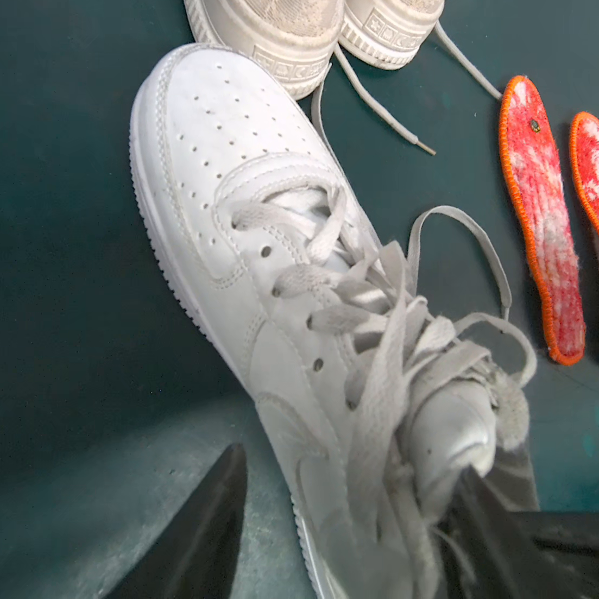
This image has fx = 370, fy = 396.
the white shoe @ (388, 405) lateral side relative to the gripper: right
